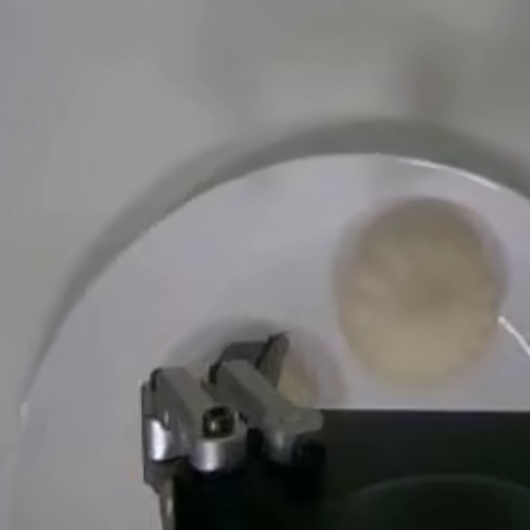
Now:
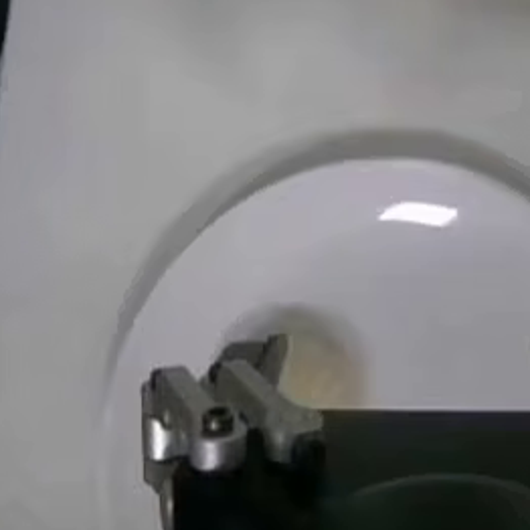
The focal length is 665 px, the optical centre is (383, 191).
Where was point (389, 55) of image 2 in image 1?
[397, 33]
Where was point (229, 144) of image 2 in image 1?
[198, 122]
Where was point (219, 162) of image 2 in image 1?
[184, 143]
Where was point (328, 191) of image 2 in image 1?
[311, 187]
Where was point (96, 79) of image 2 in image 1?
[45, 32]
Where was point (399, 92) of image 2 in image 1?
[405, 77]
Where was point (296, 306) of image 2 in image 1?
[261, 322]
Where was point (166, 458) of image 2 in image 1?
on the gripper
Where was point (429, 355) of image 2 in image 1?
[416, 393]
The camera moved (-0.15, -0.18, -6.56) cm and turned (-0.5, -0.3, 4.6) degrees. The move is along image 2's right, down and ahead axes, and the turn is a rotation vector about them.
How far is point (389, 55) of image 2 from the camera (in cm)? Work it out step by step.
In image 1: (397, 33)
Lens distortion: small
Without the rotation = (397, 33) rotated by (0.5, 0.3, -4.6) degrees = (388, 26)
Disparity in y = 26 - 55 = -29 px
Pixels from centre = 26 - 191 = -165 px
Depth = (focal length * move down - pixels from centre * move ahead) / disparity = (665 * (-0.18) - (-165) * (-6.56)) / (-29) = (-119.7 - 1082.4) / (-29) = -1202.1 / (-29) = 41.5 cm
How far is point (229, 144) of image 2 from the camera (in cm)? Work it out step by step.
In image 1: (198, 122)
Lens distortion: small
Without the rotation = (198, 122) rotated by (0.5, 0.3, -4.6) degrees = (196, 131)
Disparity in x = 196 - 229 = -33 px
Pixels from centre = 196 - 383 = -187 px
Depth = (focal length * move right - pixels from centre * move ahead) / disparity = (665 * (-0.15) - (-187) * (-6.56)) / (-33) = (-99.75 - 1226.72) / (-33) = -1326.47 / (-33) = 40.2 cm
